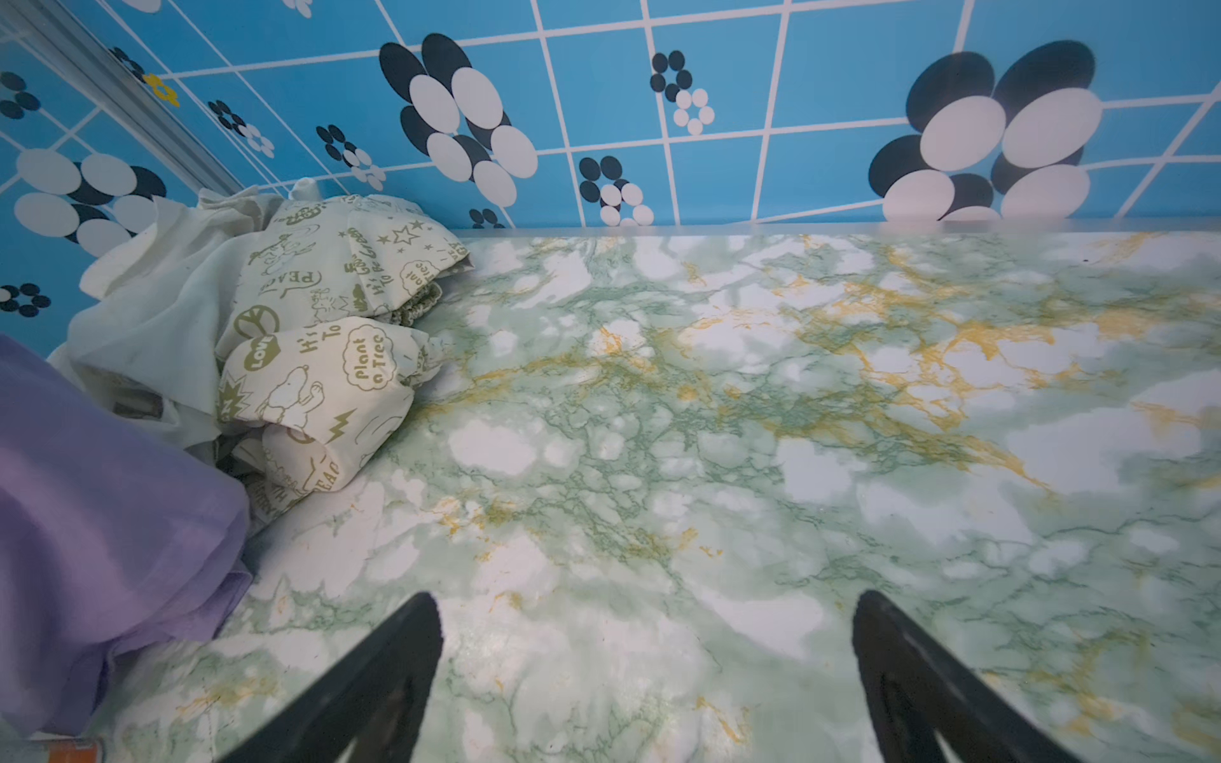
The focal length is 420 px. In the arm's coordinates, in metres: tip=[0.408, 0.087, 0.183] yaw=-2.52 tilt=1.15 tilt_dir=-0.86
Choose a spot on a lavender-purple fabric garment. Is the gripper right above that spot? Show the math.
Lavender-purple fabric garment: pixel (146, 586)
Spot straight below the gripper: (705, 682)
Gap right in the picture ≈ -0.338 m
Gap up in the picture ≈ 0.050 m
Picture right, in the arm's axes = (cos(yaw), sin(yaw)) = (cos(-2.52), sin(-2.52)) = (-0.813, -0.582)
Picture up, in the arm's axes = (-sin(yaw), cos(yaw)) = (0.582, -0.813)
Move = gap right × picture right + gap up × picture up = -0.338 × (-0.813, -0.582) + 0.050 × (0.582, -0.813) = (0.304, 0.156) m
Goal = tip + move = (0.408, 0.087) + (0.304, 0.156) = (0.712, 0.243) m
Length of the move = √(0.304² + 0.156²) = 0.342 m
Lined up (within 0.02 m)? 0.342 ≥ 0.02, so no
